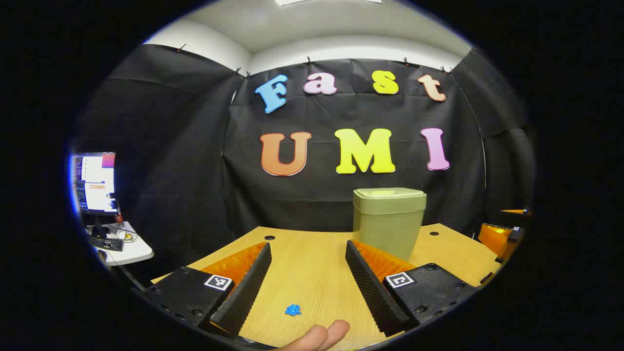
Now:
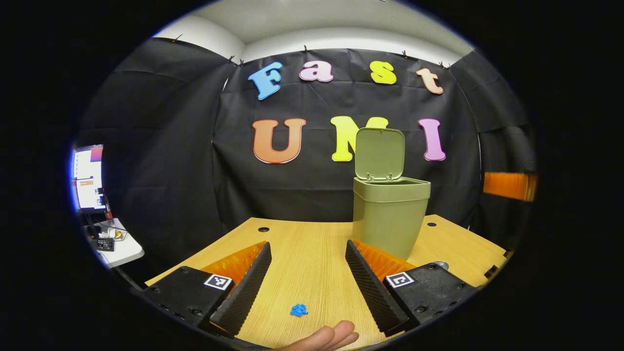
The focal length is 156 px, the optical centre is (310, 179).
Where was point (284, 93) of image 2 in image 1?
[290, 106]
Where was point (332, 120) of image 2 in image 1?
[336, 133]
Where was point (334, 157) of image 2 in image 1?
[338, 169]
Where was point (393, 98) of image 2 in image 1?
[396, 108]
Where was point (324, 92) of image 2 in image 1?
[328, 105]
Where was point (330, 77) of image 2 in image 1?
[334, 89]
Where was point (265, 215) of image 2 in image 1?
[272, 224]
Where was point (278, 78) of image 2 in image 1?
[283, 91]
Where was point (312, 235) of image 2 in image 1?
[315, 244]
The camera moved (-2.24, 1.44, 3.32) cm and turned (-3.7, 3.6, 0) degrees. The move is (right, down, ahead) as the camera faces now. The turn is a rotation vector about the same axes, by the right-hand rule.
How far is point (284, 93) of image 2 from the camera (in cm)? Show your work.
Match in image 1: (290, 106)
Lens distortion: too large to triangulate
Depth by eye ≈ 75.2 cm
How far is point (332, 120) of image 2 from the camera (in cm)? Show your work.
Match in image 1: (336, 133)
Lens distortion: too large to triangulate
Depth by eye ≈ 76.9 cm
